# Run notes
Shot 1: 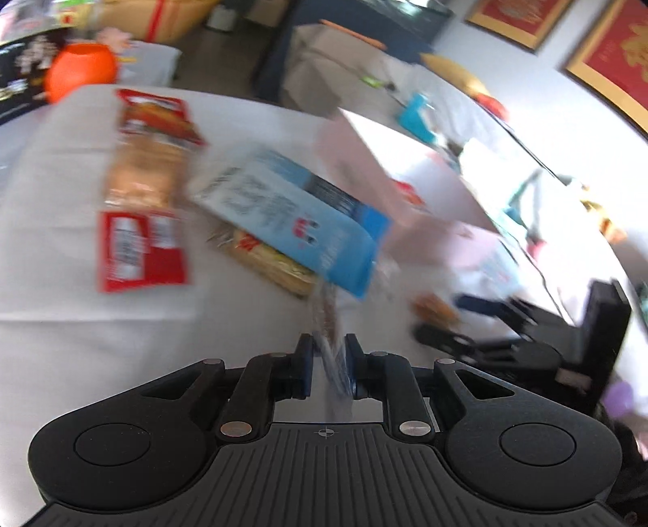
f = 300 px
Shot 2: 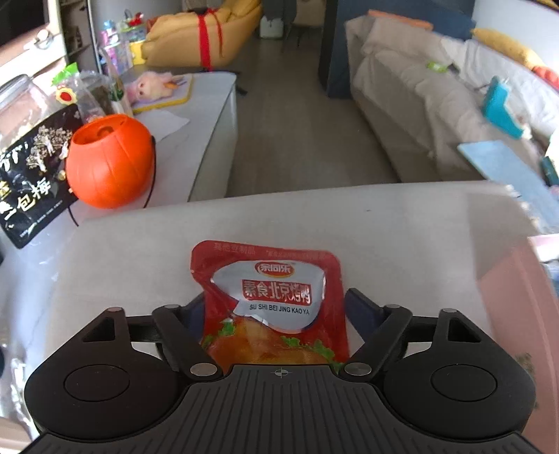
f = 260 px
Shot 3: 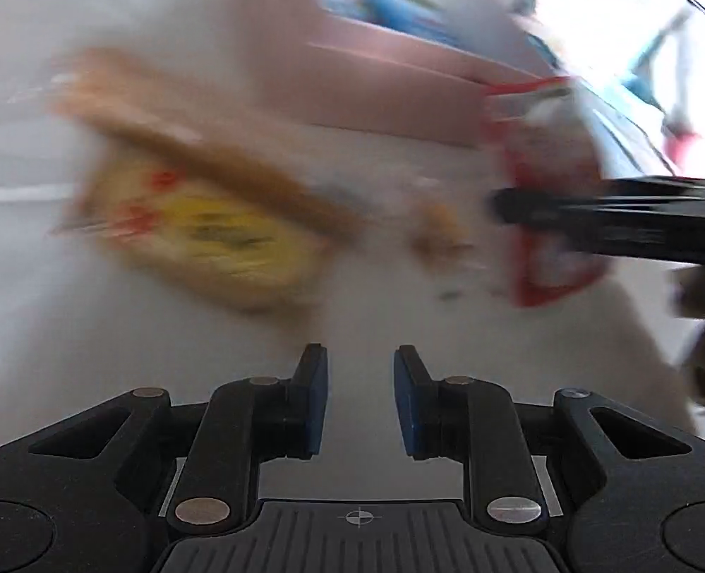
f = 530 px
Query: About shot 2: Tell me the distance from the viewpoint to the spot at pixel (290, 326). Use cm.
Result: Looks like 12.3 centimetres.
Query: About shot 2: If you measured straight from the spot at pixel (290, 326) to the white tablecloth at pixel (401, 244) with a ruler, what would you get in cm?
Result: Best guess: 11.9 centimetres.
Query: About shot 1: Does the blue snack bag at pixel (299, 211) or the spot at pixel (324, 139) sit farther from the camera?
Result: The more distant is the spot at pixel (324, 139).
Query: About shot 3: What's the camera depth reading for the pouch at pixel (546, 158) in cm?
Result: Looks like 22.0 centimetres.
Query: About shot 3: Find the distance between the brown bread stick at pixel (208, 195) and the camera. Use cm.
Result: It's 19.4 centimetres away.
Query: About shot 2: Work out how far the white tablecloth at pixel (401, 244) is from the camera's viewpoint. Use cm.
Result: That's 19.1 centimetres.
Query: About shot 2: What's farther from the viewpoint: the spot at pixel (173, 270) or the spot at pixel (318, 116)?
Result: The spot at pixel (318, 116) sits farther back.
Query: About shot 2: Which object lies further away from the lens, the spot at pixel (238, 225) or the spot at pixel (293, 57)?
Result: The spot at pixel (293, 57), by depth.
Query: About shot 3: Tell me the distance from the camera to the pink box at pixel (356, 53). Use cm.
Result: It's about 23.1 centimetres away.
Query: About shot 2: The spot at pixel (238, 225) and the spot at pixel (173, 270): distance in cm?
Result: Looks like 5.9 centimetres.
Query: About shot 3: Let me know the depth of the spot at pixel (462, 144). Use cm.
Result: That's 32.8 centimetres.
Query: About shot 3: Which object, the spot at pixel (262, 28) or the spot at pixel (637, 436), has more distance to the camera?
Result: The farther one is the spot at pixel (262, 28).
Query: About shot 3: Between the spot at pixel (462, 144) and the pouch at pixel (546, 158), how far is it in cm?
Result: My estimate is 11.4 centimetres.
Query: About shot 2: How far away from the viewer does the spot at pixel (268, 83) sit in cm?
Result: The camera is 170.5 centimetres from the spot at pixel (268, 83).
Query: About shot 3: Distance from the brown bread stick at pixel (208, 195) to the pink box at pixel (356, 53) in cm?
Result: Roughly 10.1 centimetres in a straight line.
